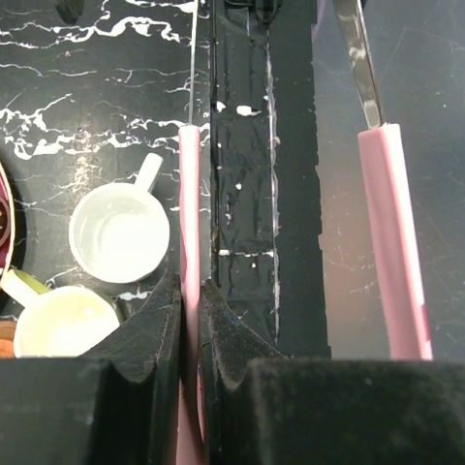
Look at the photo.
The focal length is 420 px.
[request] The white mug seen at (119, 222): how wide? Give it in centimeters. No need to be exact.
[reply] 8 centimeters
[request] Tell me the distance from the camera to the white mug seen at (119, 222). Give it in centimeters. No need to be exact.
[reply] 37 centimeters
